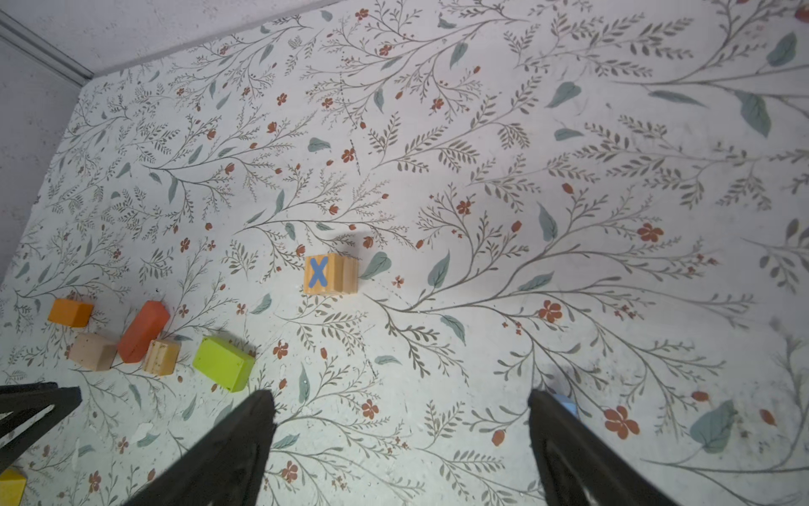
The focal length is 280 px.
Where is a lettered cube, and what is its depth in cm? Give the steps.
Pixel: (330, 271)
Endpoints: (304, 273), (357, 273)
Size in the image = 357 - 304 = 53 px
True size: about 4.7 cm
Depth = focal length * true size / size in the image = 280 * 4.7 / 53 = 24.8 cm
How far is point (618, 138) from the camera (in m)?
0.233
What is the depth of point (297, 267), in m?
0.296
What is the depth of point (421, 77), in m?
0.311
